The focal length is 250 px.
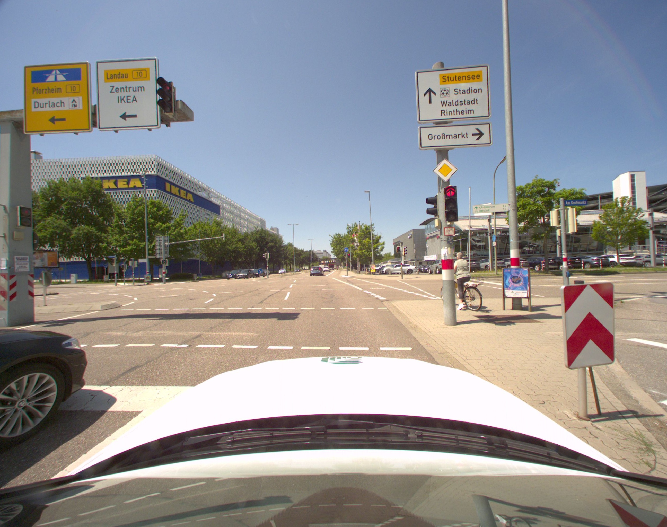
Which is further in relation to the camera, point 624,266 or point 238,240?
point 238,240

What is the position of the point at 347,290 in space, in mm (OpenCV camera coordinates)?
(540, 1576, 13913)

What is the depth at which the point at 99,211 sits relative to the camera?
44927 millimetres

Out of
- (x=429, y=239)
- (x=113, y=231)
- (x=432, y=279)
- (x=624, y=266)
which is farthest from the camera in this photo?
(x=429, y=239)

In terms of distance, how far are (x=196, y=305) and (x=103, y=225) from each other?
5685 centimetres

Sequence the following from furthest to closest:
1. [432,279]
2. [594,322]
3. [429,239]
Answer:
1. [429,239]
2. [432,279]
3. [594,322]

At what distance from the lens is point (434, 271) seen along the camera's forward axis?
2592cm

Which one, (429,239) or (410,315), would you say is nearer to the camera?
(410,315)

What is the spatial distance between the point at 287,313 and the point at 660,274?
25306 mm

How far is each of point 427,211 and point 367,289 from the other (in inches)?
321

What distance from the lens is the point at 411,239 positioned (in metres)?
77.3

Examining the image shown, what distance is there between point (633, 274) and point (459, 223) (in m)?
28.0

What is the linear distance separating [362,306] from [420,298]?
3007 millimetres

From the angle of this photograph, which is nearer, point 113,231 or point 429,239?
point 113,231

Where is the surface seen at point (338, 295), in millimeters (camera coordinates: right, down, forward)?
(23, 1568, 12029)

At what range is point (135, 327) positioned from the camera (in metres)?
6.30

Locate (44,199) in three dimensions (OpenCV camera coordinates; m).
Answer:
(-50.98, -10.77, 43.39)

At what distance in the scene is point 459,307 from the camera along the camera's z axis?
304 inches

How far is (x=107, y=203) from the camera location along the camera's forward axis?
45.7 metres

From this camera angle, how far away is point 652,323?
217 inches

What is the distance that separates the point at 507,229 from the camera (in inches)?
1647

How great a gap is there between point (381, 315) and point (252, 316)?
3.72 m

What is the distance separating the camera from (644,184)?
7400cm
